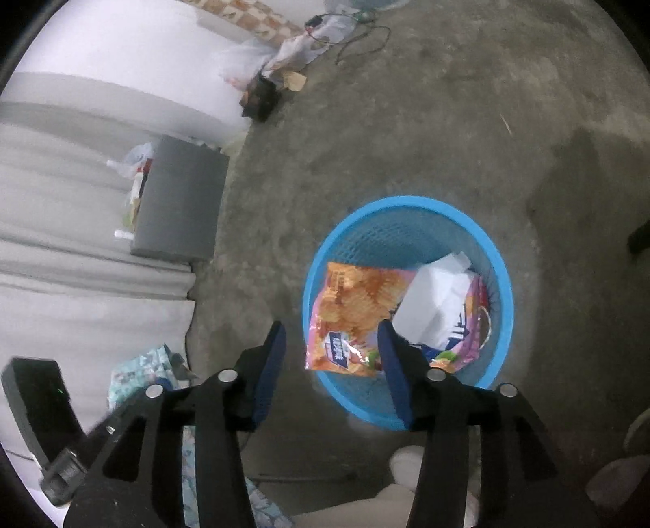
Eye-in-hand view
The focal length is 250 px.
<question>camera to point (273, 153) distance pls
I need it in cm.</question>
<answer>81.4 cm.</answer>
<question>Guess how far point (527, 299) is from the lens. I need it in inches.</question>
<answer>11.7 in.</answer>
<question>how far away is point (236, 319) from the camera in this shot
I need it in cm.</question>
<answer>83.4 cm.</answer>
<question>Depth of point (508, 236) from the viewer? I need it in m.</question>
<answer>0.327 m.</answer>
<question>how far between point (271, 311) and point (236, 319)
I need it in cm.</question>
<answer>22.2 cm.</answer>
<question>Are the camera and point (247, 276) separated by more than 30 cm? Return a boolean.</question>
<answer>True</answer>
